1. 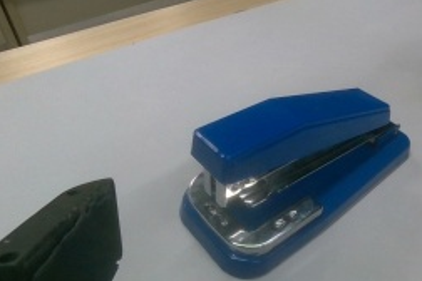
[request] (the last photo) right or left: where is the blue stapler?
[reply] right
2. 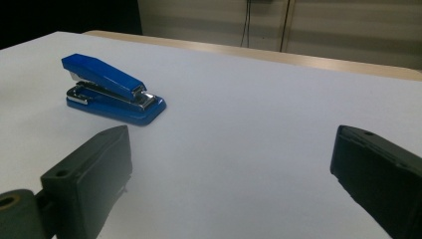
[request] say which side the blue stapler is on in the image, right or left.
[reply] left
